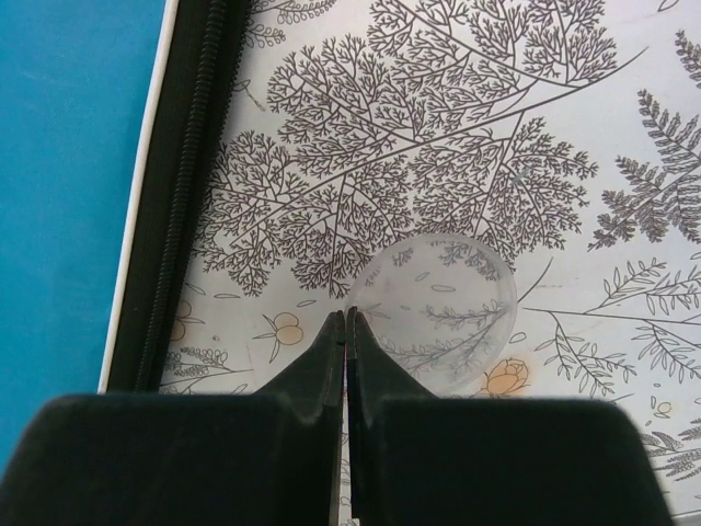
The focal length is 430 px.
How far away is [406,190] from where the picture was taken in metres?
0.149

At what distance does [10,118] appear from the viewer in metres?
0.117

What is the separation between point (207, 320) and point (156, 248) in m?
0.046

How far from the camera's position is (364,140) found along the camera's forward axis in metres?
0.143

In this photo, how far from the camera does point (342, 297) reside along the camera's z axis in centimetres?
16.6

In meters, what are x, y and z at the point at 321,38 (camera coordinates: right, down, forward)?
(-0.009, -0.070, 0.131)

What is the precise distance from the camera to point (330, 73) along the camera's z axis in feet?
0.443

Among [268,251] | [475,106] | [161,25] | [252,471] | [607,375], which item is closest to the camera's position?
[252,471]

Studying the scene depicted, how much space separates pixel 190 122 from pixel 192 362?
0.101 metres

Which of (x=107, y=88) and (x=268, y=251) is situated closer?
(x=107, y=88)

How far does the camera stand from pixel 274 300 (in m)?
0.167

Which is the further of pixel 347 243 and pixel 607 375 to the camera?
pixel 607 375

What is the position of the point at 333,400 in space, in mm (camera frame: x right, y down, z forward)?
(-3, 24, 79)

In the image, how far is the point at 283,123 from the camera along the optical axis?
14.1 cm

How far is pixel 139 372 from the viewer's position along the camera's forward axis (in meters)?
0.151

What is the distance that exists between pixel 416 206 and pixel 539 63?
0.192 feet

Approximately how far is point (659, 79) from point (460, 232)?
78 mm

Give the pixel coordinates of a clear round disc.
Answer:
(444, 312)
